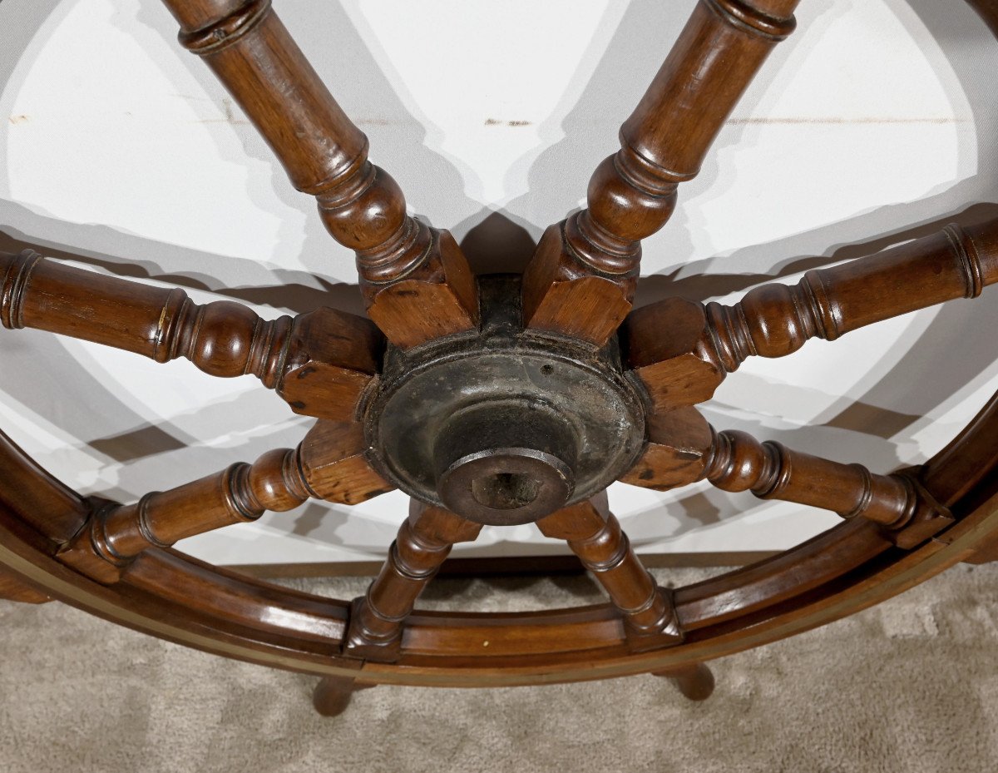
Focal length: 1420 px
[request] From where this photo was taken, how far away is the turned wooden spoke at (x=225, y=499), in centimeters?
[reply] 106.0 cm.
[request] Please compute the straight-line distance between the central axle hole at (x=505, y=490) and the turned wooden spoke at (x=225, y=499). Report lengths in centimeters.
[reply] 23.1 cm.
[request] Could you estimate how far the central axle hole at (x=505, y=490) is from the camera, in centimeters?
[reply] 96.2 cm.
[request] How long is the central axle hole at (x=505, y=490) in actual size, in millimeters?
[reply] 47 mm.
